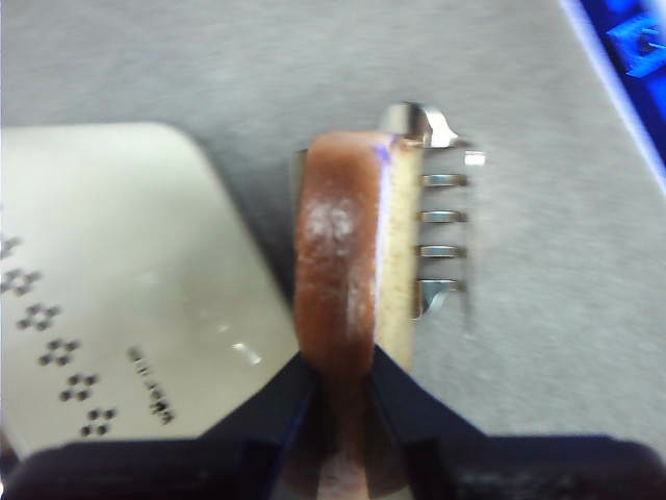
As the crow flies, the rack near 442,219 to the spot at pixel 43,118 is 285 mm.
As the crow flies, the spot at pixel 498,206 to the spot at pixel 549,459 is 188 mm.
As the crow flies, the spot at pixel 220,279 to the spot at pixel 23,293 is 90 mm.
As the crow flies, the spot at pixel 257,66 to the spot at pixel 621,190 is 194 mm.
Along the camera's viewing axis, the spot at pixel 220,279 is 235 mm out.
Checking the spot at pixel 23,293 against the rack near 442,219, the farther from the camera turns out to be the rack near 442,219.
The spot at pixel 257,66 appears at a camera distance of 262 mm.
